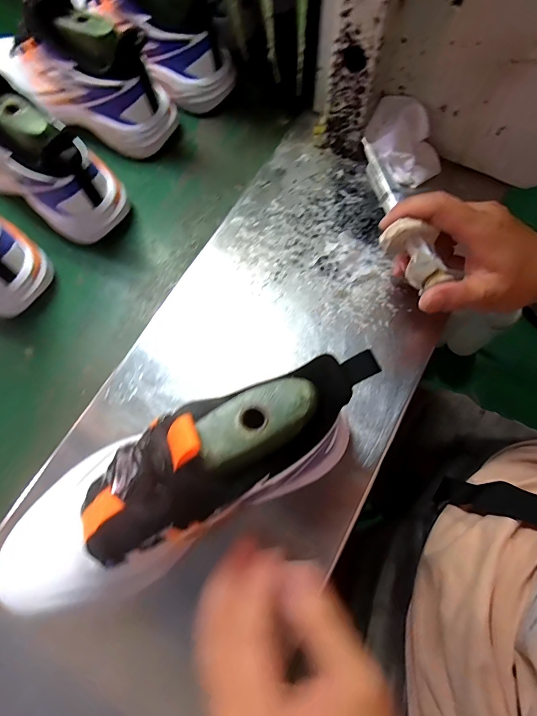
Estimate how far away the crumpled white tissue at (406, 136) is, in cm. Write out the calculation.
Opposite edges: (382, 98), (437, 175)
Physical span ≈ 9.3 cm
Span in the image = sqrt((437 - 382)^2 + (175 - 98)^2) = 95 px
Focal length ≈ 390 px
Distance = focal length * physical span / span in the image = 390 * 9.3 / 95 = 38.2 cm
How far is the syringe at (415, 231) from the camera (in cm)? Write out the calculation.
Opposite edges: (363, 147), (460, 278)
Physical span ≈ 12.8 cm
Span in the image = sqrt((460 - 363)^2 + (278 - 147)^2) = 163 px
Distance = focal length * physical span / span in the image = 390 * 12.8 / 163 = 30.6 cm
